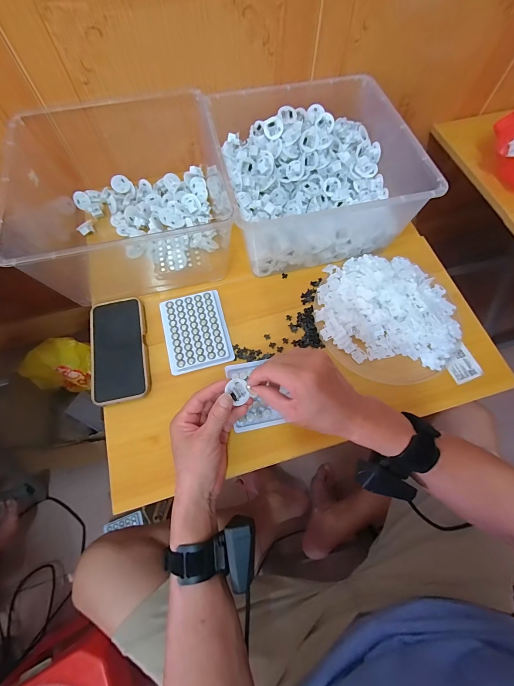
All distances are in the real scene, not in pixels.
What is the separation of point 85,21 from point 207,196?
0.25 metres

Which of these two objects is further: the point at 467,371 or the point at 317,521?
the point at 317,521

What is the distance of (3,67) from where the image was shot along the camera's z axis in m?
0.40

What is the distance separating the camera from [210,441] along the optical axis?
343 millimetres

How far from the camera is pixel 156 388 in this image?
44.0cm

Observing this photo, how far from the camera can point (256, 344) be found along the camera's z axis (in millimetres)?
467

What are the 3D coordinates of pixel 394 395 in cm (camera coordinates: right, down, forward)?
(19.9, 7.7, 43.4)

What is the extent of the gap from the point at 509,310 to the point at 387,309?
29.95 inches

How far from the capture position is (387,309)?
457 millimetres

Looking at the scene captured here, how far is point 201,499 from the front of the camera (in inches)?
13.22

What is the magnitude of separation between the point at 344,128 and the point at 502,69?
37.3cm

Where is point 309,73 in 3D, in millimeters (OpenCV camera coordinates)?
(88, -456, 507)

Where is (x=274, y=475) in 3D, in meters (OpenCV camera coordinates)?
(0.043, 0.324, 0.736)

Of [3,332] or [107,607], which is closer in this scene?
[107,607]

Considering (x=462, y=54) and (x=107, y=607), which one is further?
(x=462, y=54)

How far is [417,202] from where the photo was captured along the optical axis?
0.42 meters

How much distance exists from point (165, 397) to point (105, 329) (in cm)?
14.6

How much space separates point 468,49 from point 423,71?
75 mm

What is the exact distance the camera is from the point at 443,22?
502 millimetres

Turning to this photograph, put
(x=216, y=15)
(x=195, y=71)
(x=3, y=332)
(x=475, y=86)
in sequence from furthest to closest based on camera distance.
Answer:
(x=3, y=332) → (x=475, y=86) → (x=195, y=71) → (x=216, y=15)

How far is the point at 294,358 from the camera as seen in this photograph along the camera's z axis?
1.044ft

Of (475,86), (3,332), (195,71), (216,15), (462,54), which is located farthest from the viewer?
(3,332)

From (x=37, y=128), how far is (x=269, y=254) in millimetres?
404
